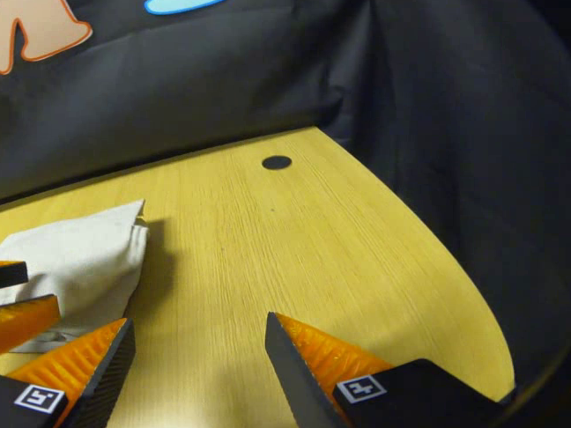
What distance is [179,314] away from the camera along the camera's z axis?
0.274m

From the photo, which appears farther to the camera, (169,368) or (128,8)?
(128,8)

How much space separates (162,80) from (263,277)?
18.26 inches

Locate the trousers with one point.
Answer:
(86, 260)

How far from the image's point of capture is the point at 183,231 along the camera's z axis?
0.395 meters

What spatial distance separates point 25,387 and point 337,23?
0.757 meters

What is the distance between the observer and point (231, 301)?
0.952ft

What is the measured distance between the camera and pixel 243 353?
0.779 feet

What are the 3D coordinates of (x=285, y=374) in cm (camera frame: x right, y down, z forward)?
(0.6, 8.5, 11.5)

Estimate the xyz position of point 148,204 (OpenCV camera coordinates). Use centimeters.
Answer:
(-24.4, -1.8, 46.2)

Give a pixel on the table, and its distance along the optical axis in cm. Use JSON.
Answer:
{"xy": [333, 260], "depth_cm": 33.0}

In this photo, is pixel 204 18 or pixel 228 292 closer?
pixel 228 292

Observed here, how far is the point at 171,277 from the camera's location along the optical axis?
1.047ft

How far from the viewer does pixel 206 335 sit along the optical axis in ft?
0.830

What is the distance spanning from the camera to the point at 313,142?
0.604 metres

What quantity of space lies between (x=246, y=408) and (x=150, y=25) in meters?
0.680

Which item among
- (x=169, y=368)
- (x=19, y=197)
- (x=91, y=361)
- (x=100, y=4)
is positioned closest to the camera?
(x=91, y=361)

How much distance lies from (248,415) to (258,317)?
0.116m

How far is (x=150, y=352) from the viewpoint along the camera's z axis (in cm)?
23.2
